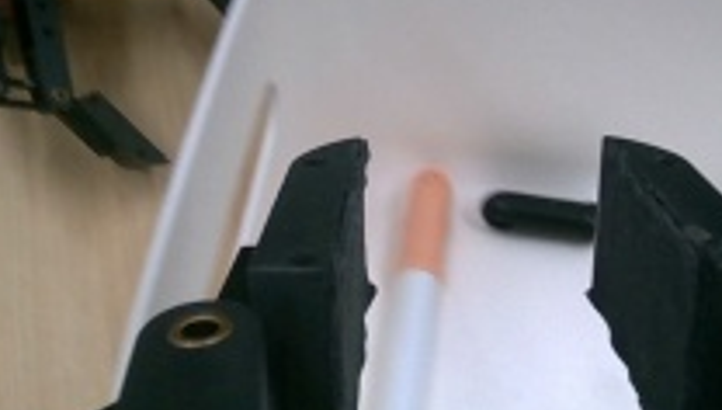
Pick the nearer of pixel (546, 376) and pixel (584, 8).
Pixel (584, 8).

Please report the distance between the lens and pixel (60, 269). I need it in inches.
11.7 inches.

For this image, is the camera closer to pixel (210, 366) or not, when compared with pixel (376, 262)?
Yep.

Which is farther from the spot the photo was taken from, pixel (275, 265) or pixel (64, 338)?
Pixel (64, 338).

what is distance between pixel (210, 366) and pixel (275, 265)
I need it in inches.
0.5 inches.

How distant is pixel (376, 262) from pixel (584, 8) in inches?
5.0 inches.

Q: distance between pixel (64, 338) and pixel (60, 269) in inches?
1.1 inches.

